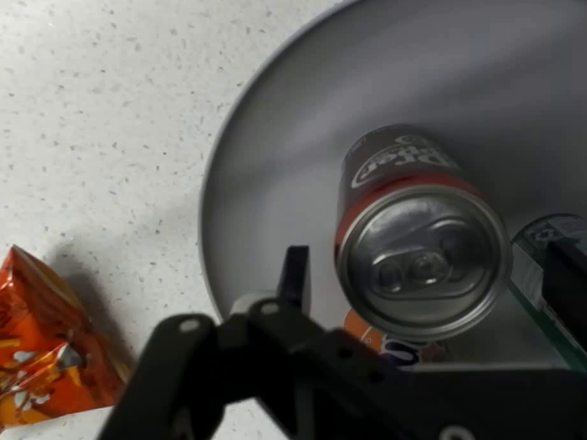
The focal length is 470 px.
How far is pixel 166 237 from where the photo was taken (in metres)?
0.263

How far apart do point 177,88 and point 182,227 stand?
73 millimetres

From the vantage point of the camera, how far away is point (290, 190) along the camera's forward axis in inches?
9.72

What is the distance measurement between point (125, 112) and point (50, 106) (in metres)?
0.036

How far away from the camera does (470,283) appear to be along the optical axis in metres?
0.144

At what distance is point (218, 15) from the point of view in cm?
22.0

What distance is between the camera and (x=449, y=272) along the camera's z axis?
143 millimetres

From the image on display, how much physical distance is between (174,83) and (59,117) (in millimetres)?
61

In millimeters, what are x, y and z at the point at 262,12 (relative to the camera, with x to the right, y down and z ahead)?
(-14, -96, 218)

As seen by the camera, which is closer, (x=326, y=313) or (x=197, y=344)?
(x=197, y=344)

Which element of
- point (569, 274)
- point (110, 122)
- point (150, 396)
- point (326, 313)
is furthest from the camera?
point (326, 313)

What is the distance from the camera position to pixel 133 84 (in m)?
0.235

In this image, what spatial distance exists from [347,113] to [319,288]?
0.099m

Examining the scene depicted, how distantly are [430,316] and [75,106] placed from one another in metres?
0.196

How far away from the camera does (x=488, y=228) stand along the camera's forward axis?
13.8cm

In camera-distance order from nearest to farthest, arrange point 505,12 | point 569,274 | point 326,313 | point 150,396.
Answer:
point 150,396 → point 569,274 → point 505,12 → point 326,313

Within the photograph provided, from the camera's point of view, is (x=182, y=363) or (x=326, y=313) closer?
(x=182, y=363)

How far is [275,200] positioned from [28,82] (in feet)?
0.427

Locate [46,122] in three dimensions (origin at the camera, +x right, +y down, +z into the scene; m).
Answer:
(-0.121, -0.048, 0.245)

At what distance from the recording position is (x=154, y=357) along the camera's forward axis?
103 millimetres

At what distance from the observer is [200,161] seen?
0.246 metres

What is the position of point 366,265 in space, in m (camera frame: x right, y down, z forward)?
(0.023, 0.014, 0.146)
